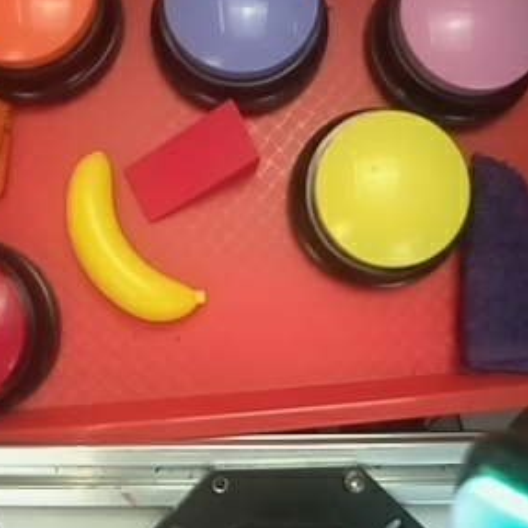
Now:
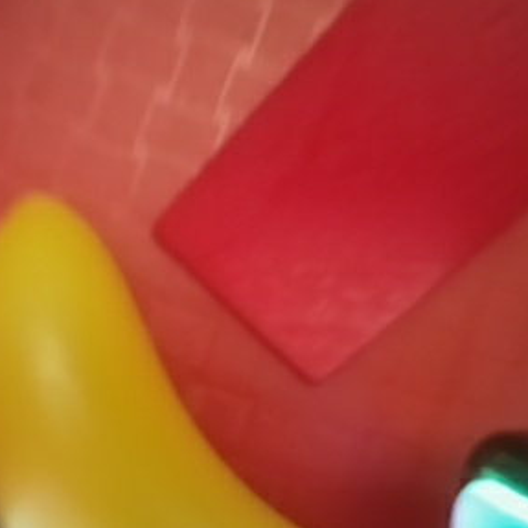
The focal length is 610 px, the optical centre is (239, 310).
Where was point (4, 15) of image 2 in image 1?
[118, 105]
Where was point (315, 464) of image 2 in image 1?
[153, 250]
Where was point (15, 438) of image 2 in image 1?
[83, 200]
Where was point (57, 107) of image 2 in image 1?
[122, 133]
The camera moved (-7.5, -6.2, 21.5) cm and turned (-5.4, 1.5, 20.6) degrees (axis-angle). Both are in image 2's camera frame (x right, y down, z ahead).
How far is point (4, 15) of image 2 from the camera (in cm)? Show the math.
Same point in image 1: (118, 105)
Lens distortion: too large to triangulate
Depth by eye ~ 8.4 cm
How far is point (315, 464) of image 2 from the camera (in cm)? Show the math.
Same point in image 1: (153, 250)
Lens distortion: small
With the camera's turn undone = (153, 250) rotated by (5.4, -1.5, -20.6) degrees = (110, 230)
Disparity in y = 230 - 464 = -234 px
Pixels from centre = 230 - 310 = -80 px
Depth = (focal length * move down - pixels from centre * move ahead) / disparity = (610 * (-6.2) - (-80) * 21.5) / (-234) = (-3782 - (-1720)) / (-234) = -2062 / (-234) = 8.8 cm
